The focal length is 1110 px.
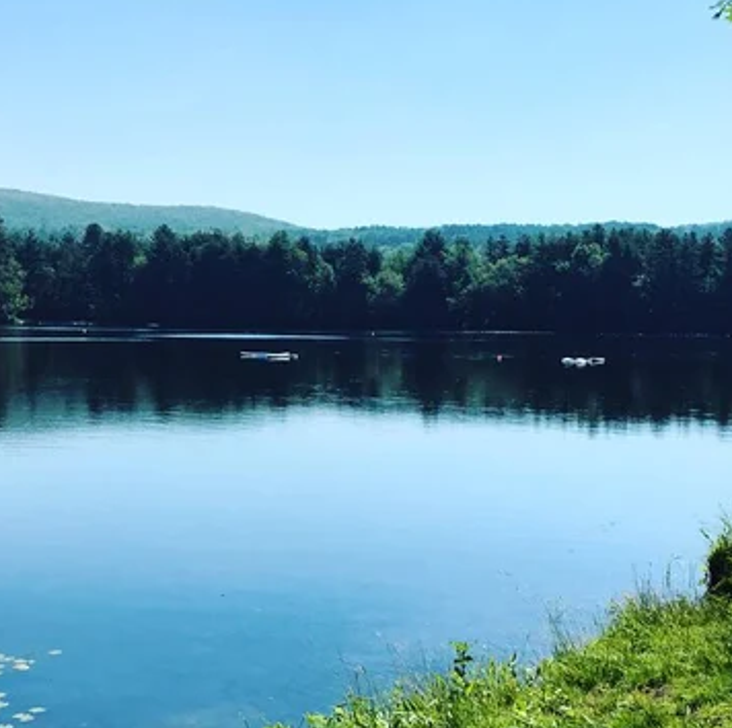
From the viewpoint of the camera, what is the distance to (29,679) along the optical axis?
17487 millimetres

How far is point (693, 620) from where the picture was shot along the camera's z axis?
14.9 meters

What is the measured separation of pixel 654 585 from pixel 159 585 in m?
10.6

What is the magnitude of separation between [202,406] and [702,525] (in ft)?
128

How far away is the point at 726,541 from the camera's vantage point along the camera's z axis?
1944cm

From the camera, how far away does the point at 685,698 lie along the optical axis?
11238mm

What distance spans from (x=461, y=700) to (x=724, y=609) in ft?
14.9

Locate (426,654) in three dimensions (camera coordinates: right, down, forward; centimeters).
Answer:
(103, 498, 1863)

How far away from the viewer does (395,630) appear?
20246mm

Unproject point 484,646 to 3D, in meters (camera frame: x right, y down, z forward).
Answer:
(2.06, 4.93, 18.94)

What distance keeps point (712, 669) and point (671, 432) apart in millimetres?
44123

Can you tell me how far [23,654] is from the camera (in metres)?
18.8

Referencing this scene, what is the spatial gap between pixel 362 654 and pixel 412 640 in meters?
1.23

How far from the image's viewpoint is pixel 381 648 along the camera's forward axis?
1910 centimetres

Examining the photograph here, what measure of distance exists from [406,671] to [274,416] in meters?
43.4

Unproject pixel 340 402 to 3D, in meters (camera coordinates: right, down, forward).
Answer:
(-1.56, 2.40, 69.21)

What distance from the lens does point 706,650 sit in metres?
12.7

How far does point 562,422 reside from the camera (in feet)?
195
